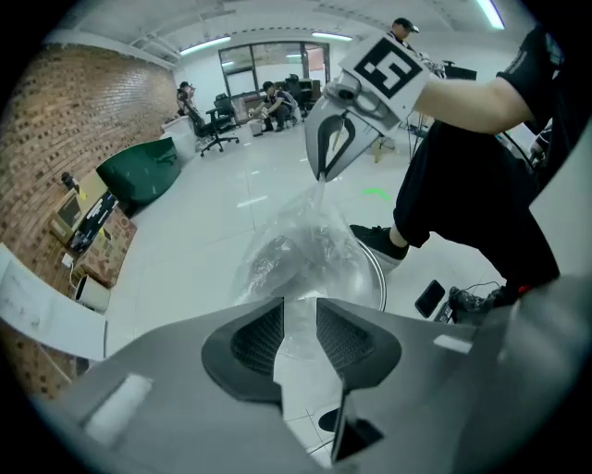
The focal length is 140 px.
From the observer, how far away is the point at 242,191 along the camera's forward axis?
983 millimetres

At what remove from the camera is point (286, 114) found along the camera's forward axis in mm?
2144

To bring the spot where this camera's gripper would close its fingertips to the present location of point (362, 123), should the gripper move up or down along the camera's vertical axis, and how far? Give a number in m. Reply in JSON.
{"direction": "up", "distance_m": 0.192}

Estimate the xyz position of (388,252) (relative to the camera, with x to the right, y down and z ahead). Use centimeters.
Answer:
(37.1, 7.9, 51.2)

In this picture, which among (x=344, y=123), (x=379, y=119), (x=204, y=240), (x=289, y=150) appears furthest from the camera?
(x=289, y=150)

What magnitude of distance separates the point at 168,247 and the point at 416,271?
4.455 feet

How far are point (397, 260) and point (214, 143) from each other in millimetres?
2786

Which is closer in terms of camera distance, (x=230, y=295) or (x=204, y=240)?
(x=230, y=295)

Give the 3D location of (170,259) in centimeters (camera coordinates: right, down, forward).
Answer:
(-74.0, 15.5, 63.6)

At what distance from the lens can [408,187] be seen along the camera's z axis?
334 millimetres

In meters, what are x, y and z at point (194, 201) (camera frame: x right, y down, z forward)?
(-0.855, -0.262, 0.984)

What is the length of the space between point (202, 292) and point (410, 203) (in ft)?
2.773

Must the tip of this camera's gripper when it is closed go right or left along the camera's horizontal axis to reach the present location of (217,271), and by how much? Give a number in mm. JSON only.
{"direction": "left", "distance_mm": 380}

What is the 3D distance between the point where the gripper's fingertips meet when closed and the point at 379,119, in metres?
0.215

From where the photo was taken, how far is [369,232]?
1.841 feet

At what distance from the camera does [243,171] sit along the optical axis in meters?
1.203

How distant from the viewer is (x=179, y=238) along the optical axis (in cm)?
73.7

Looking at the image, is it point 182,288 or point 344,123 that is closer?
point 344,123

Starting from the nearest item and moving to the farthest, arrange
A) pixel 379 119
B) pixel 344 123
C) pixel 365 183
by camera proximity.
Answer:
1. pixel 379 119
2. pixel 344 123
3. pixel 365 183

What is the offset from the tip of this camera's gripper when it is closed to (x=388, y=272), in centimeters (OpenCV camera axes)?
(36.8, 11.3, 40.7)

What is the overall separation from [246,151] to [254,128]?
0.976 metres

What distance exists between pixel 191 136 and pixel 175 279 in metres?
2.694

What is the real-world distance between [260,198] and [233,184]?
0.371 meters

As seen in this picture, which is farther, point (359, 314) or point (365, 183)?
point (365, 183)

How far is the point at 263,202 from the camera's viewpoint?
86.9 centimetres

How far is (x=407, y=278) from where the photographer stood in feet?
1.599

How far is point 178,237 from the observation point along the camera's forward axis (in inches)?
29.19
